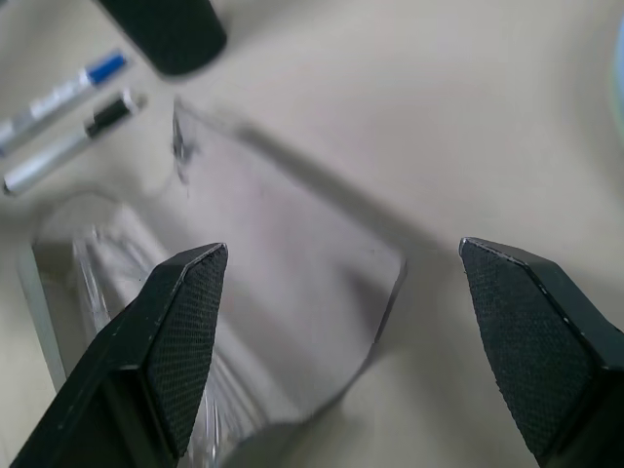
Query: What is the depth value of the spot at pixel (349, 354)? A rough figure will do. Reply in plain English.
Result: Approximately 14 centimeters.
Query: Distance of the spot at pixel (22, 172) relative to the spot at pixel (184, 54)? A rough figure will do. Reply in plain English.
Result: The distance is about 15 centimeters.
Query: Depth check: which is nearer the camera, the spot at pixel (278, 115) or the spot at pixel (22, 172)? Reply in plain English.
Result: The nearer one is the spot at pixel (278, 115).
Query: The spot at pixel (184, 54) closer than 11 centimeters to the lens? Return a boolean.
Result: False
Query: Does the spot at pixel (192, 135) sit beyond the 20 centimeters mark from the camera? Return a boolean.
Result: True
